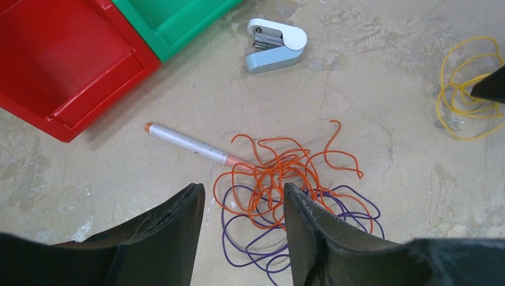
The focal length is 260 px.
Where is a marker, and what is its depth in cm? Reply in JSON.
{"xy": [160, 131], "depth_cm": 26.6}
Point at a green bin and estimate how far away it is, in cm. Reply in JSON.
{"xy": [169, 21], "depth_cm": 24.3}
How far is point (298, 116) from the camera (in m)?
0.291
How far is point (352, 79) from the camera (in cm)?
30.1
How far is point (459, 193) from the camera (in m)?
0.294
